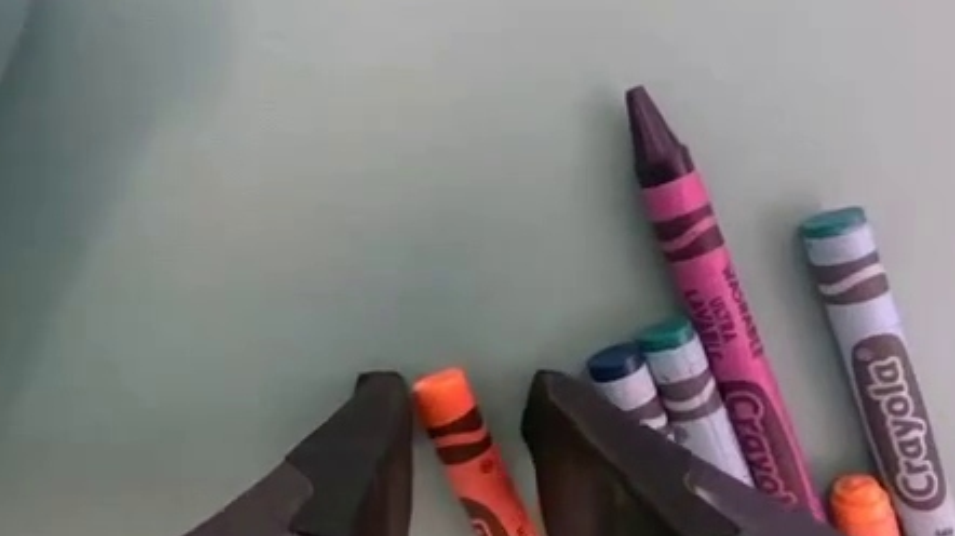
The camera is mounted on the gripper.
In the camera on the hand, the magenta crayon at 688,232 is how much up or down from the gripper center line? up: 29 millimetres
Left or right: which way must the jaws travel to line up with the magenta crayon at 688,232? right
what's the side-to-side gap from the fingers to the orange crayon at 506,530 right: 5 millimetres
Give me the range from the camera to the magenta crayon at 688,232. 96 millimetres
